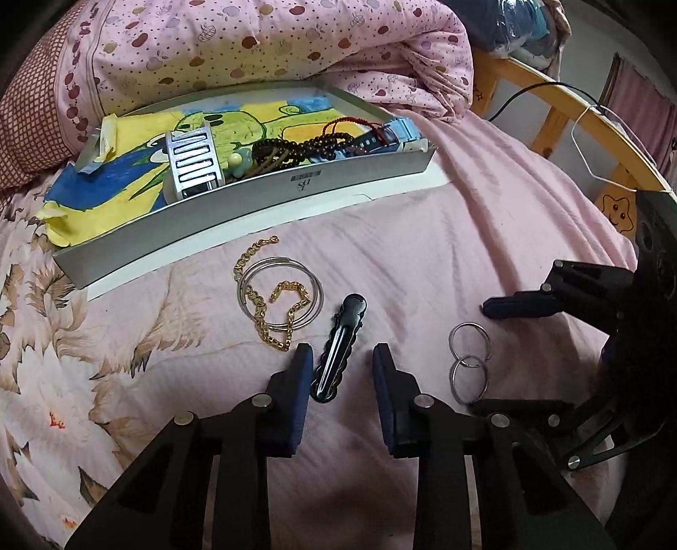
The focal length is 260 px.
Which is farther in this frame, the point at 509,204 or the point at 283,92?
the point at 283,92

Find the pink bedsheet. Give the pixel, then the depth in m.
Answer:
[422,254], 0.171 m

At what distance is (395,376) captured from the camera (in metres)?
0.092

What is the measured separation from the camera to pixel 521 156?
1.081 feet

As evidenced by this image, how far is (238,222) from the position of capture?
0.531 feet

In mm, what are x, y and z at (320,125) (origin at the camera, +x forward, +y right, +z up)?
(278, -24, 198)

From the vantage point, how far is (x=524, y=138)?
0.396 m

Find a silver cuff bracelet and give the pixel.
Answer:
(193,163)

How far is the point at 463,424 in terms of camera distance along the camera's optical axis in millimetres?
63

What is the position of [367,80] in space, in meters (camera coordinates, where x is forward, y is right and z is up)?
(0.342, 0.047, 0.351)

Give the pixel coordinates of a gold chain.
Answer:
[262, 326]

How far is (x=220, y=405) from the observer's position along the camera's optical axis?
9.3cm

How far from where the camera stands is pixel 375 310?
0.140m

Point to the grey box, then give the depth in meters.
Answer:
[296,181], 0.167 meters

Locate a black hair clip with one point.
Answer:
(338, 346)

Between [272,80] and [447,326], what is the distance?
38.3 cm

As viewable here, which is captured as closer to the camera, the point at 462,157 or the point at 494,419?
the point at 494,419

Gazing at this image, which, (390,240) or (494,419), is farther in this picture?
(390,240)

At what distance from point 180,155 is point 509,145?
500mm

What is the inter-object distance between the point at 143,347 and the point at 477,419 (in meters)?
0.145

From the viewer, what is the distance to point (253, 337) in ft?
0.386

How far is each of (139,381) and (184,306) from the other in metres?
0.047

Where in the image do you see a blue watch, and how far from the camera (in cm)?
(390, 136), 19.9 cm
